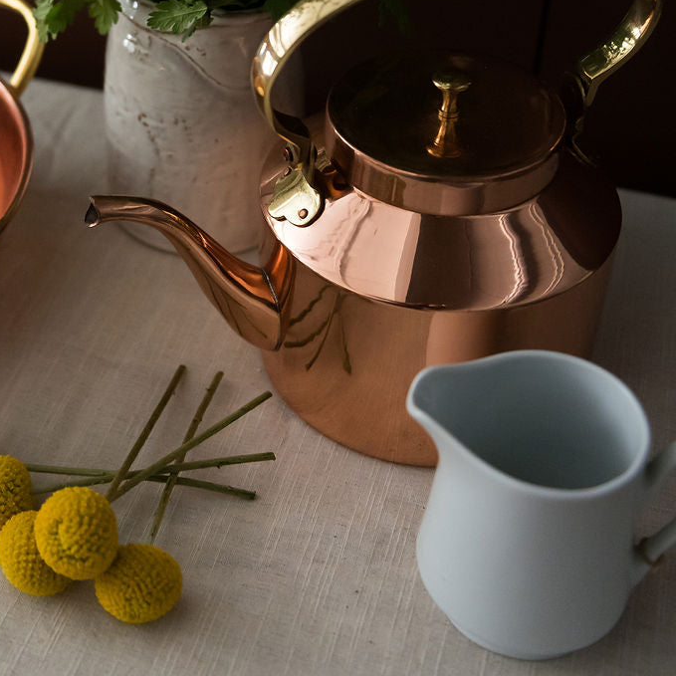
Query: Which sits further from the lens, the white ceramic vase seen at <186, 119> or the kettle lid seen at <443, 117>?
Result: That would be the white ceramic vase.
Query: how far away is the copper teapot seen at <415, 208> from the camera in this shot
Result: I'd estimate 68.4 cm.
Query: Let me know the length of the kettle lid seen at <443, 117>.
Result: Maybe 9.8 cm.
